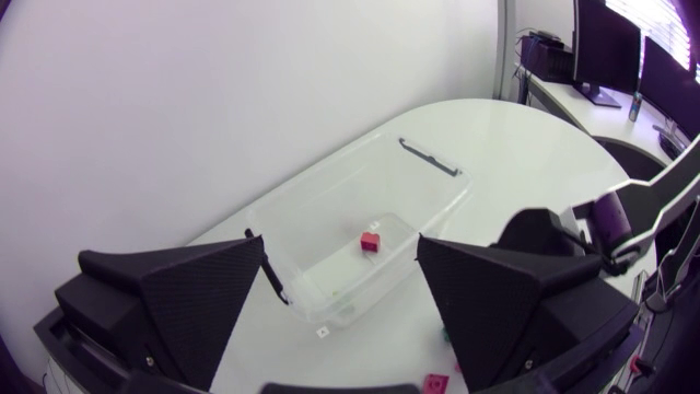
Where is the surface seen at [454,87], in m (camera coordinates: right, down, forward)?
(0.512, -0.409, 0.971)

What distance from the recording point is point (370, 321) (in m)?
0.350

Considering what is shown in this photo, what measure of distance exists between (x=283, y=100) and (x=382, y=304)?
47.4cm

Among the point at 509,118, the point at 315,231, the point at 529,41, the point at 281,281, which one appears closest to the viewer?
the point at 281,281

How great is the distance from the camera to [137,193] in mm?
407

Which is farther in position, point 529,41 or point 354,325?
point 529,41

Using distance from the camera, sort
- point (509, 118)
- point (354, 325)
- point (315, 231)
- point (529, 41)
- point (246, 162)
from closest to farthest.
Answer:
point (354, 325)
point (315, 231)
point (246, 162)
point (509, 118)
point (529, 41)

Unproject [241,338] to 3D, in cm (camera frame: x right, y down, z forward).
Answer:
(-17.5, 28.4, 34.8)

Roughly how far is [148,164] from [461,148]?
767mm

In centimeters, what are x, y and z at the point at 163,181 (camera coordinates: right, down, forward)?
(-38.4, 0.6, 44.3)

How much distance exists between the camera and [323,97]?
23.99 inches

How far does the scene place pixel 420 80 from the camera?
81.1 cm

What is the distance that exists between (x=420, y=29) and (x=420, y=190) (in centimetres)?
60.0

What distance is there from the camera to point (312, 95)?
0.587m

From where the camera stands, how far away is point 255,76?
1.563ft

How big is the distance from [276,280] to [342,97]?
20.78 inches

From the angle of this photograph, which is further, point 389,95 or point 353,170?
point 389,95

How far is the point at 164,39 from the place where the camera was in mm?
318

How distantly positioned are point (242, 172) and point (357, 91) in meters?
0.379

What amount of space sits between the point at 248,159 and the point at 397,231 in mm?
373

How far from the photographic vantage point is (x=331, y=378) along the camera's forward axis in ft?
0.937

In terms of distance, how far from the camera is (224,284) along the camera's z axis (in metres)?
0.070

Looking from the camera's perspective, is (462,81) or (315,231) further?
(462,81)
